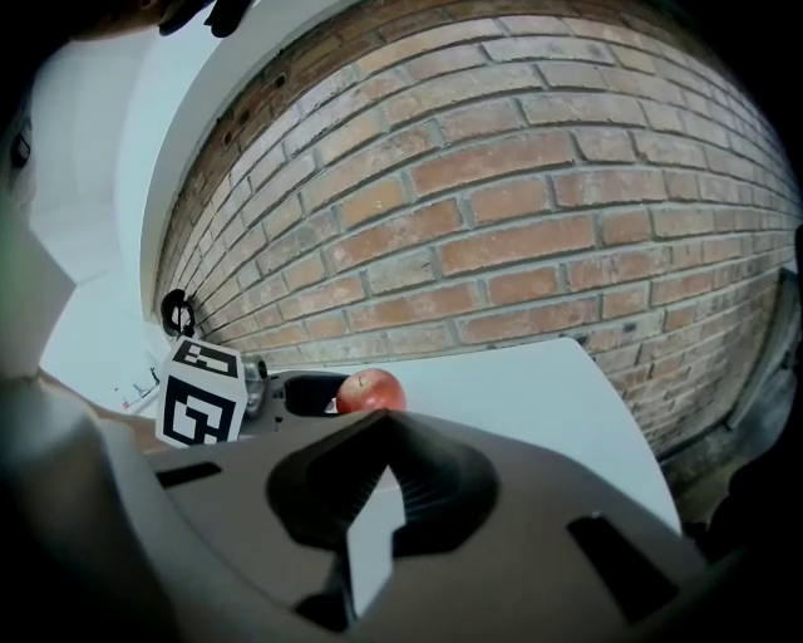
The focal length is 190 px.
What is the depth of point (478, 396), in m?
0.225
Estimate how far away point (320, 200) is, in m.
0.269
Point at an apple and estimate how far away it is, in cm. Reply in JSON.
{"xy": [369, 389], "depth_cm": 18.6}
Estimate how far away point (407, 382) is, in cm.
30.1
